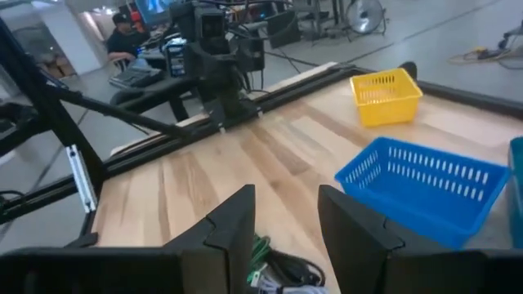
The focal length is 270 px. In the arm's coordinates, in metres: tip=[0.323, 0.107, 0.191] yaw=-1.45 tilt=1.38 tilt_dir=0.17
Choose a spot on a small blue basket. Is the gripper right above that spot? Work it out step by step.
Small blue basket: pixel (425, 188)
Spot straight below the gripper: below the picture
Error right in the picture ≈ 0.167 m
Error up in the picture ≈ 0.193 m
Picture right, in the arm's axes = (cos(yaw), sin(yaw)) = (cos(-1.45), sin(-1.45)) = (0.121, -0.993)
Picture up, in the arm's axes = (-sin(yaw), cos(yaw)) = (0.993, 0.121)
Move = error right × picture right + error up × picture up = 0.167 × (0.121, -0.993) + 0.193 × (0.993, 0.121) = (0.212, -0.142) m
Goal = tip + move = (0.323, 0.107) + (0.212, -0.142) = (0.535, -0.035) m
Distance to move = √(0.212² + (-0.142)²) = 0.255 m
Lined up (within 0.02 m)? 0.255 ≥ 0.02, so no
